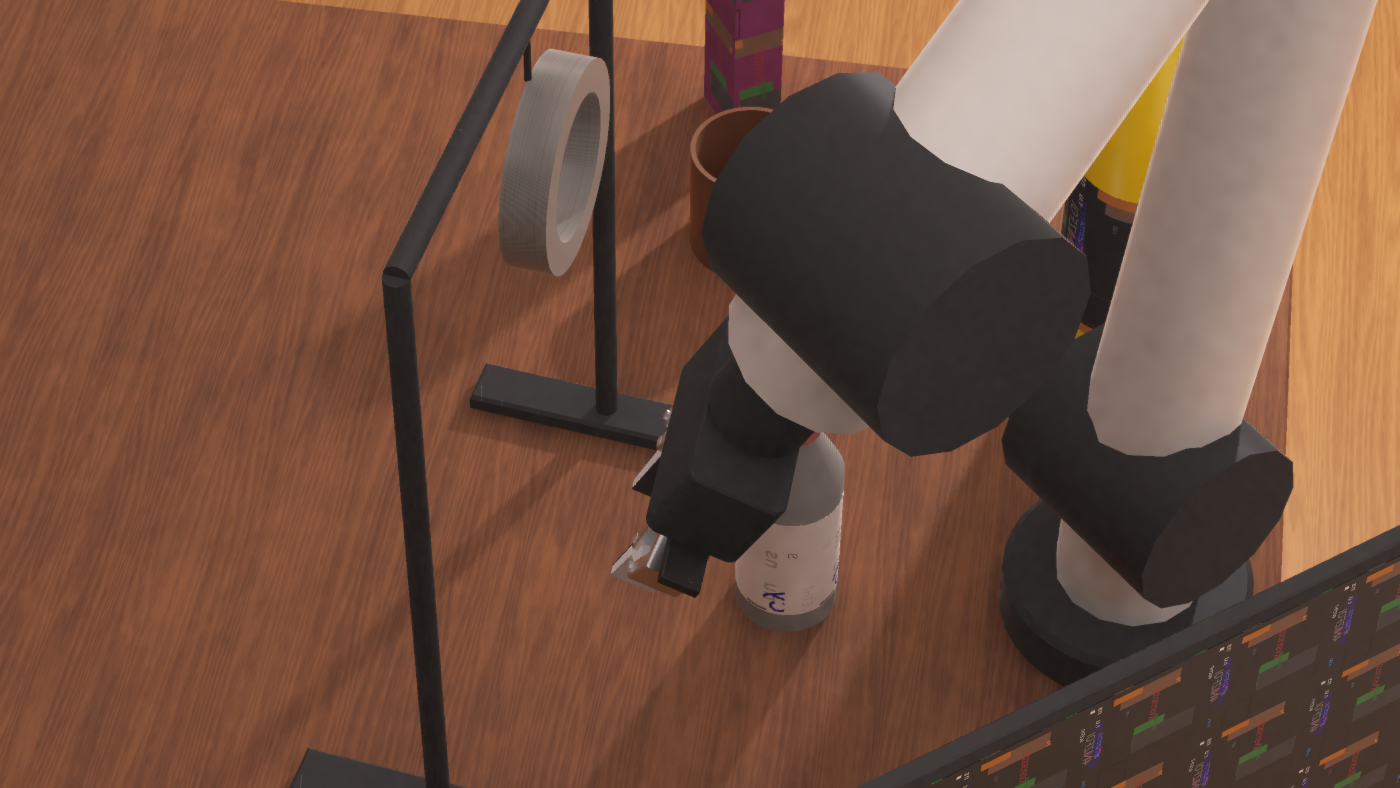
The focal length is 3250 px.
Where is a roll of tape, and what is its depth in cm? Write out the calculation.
Position in the image: (535, 159)
Edge pixels: (532, 271), (575, 53)
Size in pixels = sqrt((575 - 532)^2 + (271 - 53)^2) = 222 px
Physical size ≈ 10.8 cm
Depth = focal length * physical size / size in pixels = 3250 * 10.8 / 222 = 158.1 cm
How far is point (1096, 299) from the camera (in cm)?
188.7
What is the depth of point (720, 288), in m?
1.990
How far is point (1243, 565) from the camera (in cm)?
180.0
